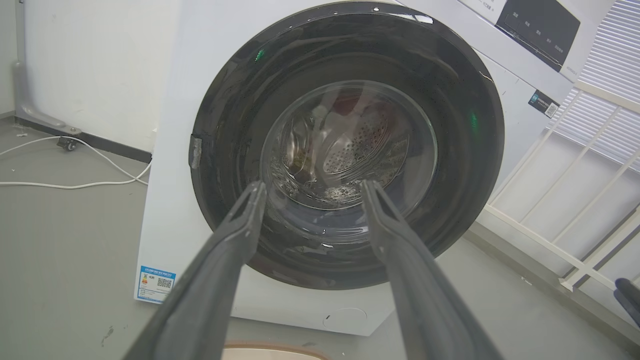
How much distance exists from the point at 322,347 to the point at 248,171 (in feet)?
1.756

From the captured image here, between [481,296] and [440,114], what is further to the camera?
[481,296]

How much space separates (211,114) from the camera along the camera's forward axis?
1.092 ft

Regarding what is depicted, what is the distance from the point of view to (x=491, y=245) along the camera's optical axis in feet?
4.820

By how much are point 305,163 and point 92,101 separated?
3.125 feet

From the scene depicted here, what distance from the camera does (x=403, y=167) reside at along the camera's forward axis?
0.470m

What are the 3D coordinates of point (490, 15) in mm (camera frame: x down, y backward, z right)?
(-260, -389, 282)

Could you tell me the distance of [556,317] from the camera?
114.4cm

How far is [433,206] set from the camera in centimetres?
45.2

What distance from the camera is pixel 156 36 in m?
0.802

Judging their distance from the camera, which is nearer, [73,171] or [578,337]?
[73,171]

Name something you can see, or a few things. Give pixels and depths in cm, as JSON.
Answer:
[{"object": "white railing", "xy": [585, 211], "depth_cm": 130.0}]

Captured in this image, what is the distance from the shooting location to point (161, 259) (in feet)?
1.590

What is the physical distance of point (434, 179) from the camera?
43.5 centimetres

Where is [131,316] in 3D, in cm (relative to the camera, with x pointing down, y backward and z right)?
(32.2, -52.7, -42.0)

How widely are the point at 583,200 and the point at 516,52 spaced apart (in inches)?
58.89

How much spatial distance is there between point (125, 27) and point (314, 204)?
0.880 metres

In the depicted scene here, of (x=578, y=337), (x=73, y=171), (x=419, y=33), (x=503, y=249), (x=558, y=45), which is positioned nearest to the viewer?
(x=419, y=33)
